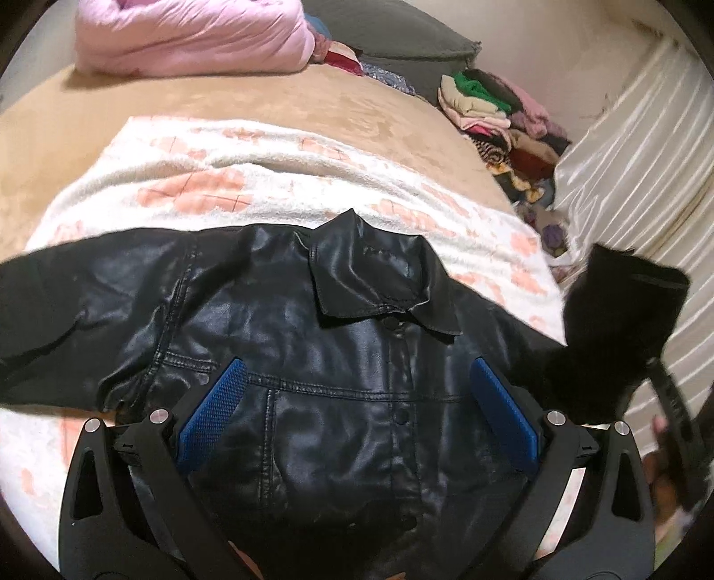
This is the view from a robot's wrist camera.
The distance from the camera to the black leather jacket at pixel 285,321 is 23.5 cm.
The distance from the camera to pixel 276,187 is 32.5 cm.
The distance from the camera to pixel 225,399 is 8.9 cm.
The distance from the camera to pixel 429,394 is 24.5 cm.
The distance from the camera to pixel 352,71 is 119.9 cm.
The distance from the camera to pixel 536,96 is 156.1 cm.
